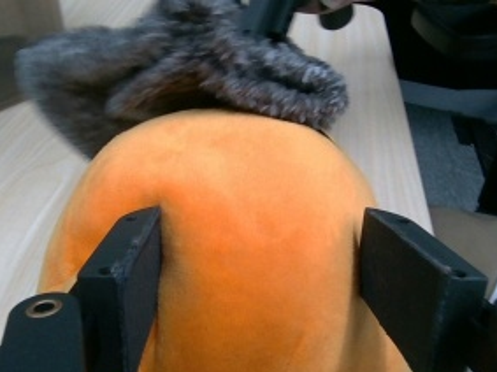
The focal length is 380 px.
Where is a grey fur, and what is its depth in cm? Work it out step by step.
Location: (106, 78)
Edges: (24, 90), (308, 56)
Size in pixels = √((308 - 24)² + (90 - 56)²) = 286 px
Actual size ≈ 10.8 cm
Depth = focal length · actual size / size in pixels = 380 · 10.8 / 286 = 14.3 cm
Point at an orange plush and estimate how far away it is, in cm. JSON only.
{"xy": [271, 348], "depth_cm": 9.0}
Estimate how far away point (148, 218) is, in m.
0.09
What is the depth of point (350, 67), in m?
0.34
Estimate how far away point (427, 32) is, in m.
0.31
